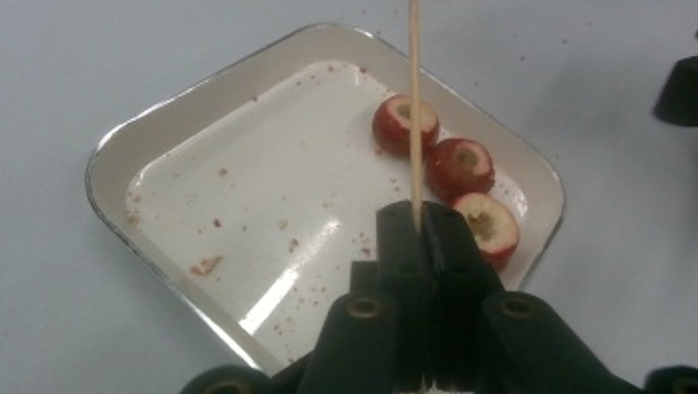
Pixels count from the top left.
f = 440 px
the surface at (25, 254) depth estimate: 6.0 inches
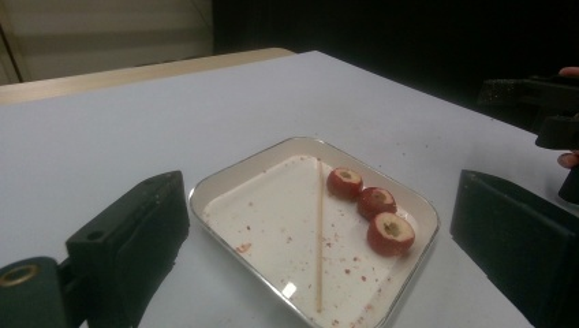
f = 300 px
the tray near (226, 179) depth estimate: 9.2 inches
